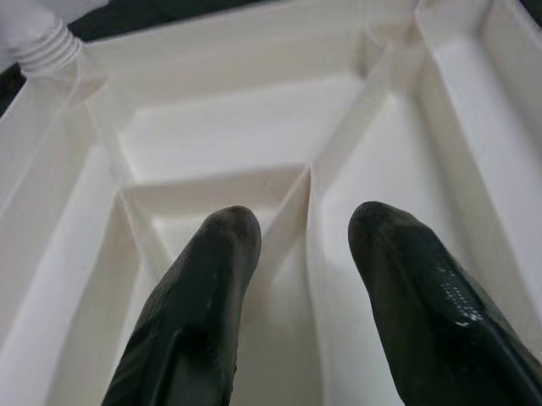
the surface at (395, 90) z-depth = 17.2 cm
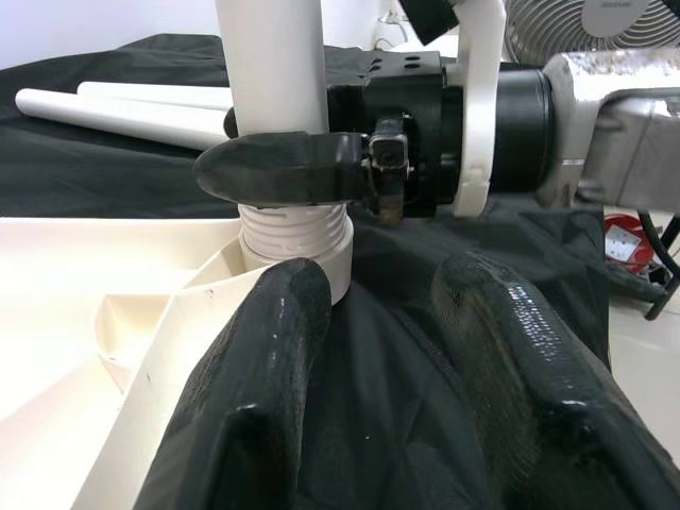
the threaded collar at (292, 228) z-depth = 16.5 cm
